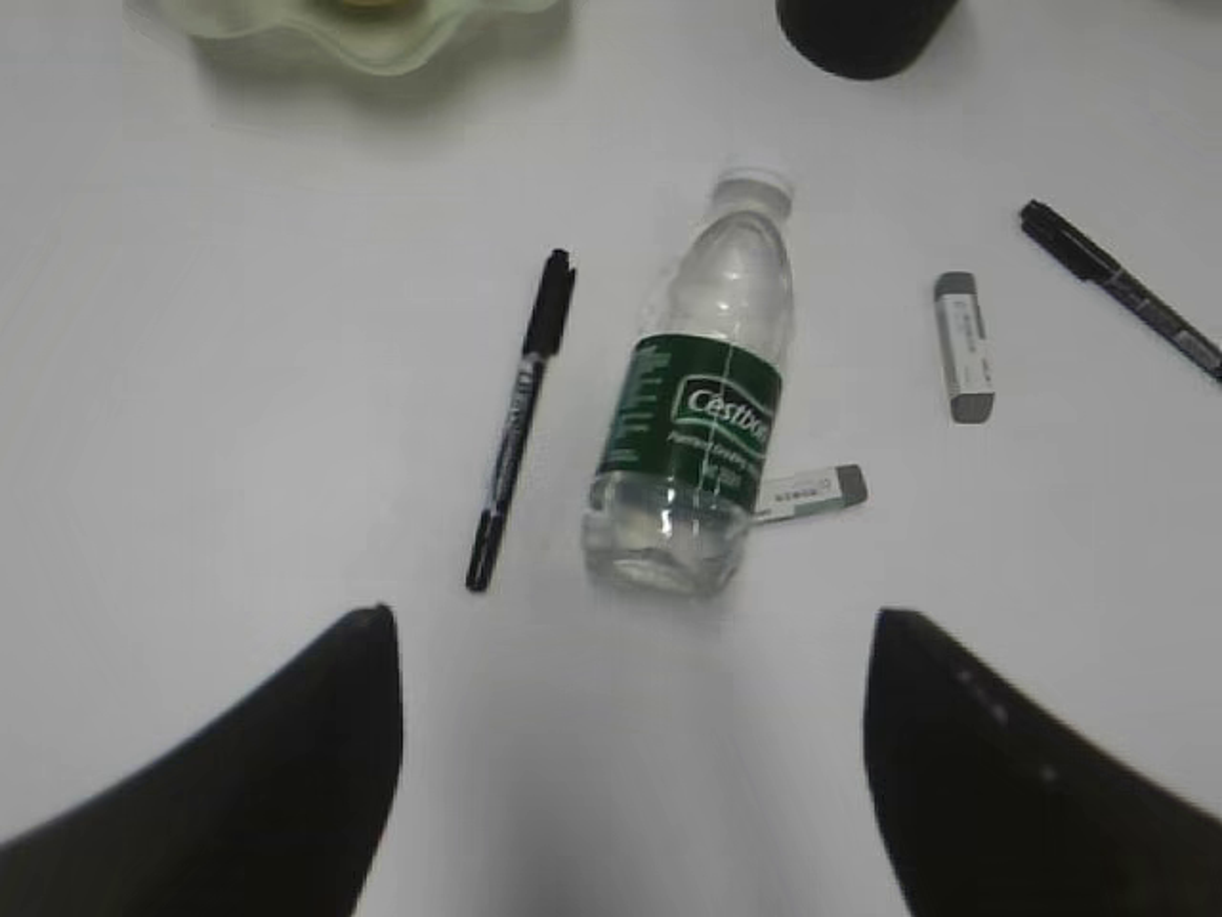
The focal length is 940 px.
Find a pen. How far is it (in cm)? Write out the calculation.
Location: (545, 329)
Opposite edges: (479, 591), (564, 251)
Apparent span = √((564 - 479)² + (591 - 251)²) = 350 px
Physical span ≈ 14.0 cm
Distance = focal length × physical span / apparent span = 940 × 14.0 / 350 = 37.6 cm
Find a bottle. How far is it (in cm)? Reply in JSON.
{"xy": [676, 482], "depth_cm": 31.2}
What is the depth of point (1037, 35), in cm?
46.3
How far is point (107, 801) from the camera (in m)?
0.077
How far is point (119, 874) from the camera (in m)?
0.065
